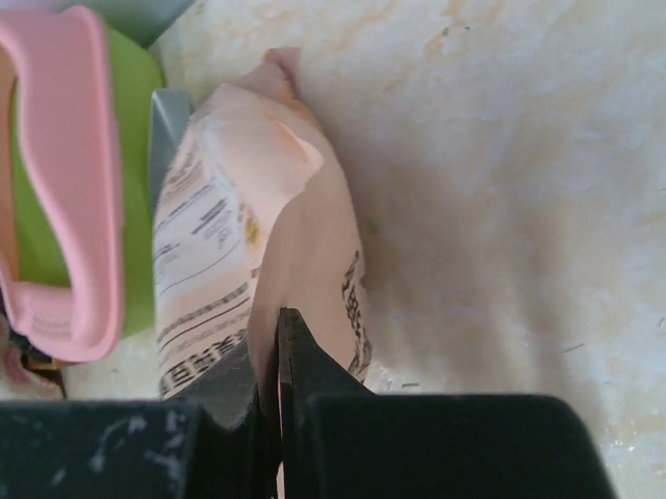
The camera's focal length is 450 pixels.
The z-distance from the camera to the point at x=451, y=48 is 29.5 centimeters.
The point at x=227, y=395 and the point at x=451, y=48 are 28.3 centimeters apart.
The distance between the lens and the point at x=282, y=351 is 10.2 centimeters.
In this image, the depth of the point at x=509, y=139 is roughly 27.5 centimeters.
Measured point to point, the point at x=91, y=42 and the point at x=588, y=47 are 39.7 centimeters apart.
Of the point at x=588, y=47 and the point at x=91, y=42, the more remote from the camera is the point at x=91, y=42.
